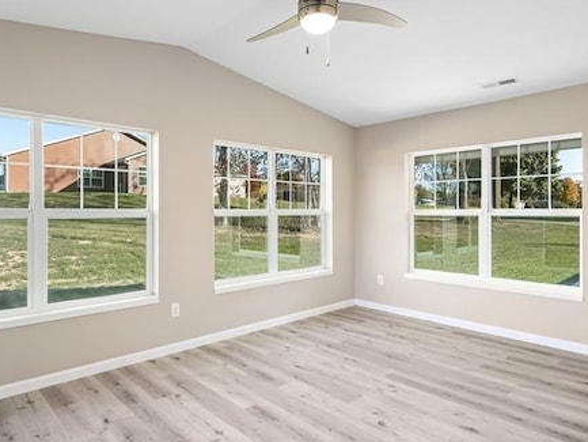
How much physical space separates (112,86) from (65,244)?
1366 millimetres

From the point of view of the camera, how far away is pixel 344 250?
571 centimetres

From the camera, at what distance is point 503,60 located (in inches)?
139

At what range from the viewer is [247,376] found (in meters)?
3.41

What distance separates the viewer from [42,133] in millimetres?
3267

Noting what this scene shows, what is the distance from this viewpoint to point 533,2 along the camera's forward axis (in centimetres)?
272

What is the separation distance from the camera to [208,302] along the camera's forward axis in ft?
13.8

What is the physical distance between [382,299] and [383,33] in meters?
3.38

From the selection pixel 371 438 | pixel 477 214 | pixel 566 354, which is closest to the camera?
pixel 371 438

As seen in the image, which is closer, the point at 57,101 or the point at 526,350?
the point at 57,101

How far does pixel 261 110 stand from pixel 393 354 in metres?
2.84

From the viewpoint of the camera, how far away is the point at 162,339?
12.7ft

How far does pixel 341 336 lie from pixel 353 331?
0.25 m

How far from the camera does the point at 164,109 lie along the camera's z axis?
385 cm

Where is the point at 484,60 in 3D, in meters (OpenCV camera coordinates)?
(1.60, -1.36, 3.56)

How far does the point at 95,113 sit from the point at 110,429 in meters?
2.38

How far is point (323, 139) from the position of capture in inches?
211

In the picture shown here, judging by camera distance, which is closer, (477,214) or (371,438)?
(371,438)

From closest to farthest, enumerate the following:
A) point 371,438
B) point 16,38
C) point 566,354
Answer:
point 371,438 → point 16,38 → point 566,354

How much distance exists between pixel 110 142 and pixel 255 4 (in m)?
1.71

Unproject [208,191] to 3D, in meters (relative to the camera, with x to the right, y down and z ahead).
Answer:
(-0.85, -0.30, 4.18)

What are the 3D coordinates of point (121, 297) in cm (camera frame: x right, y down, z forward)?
(-153, 67, 372)

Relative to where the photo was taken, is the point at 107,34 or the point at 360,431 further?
the point at 107,34
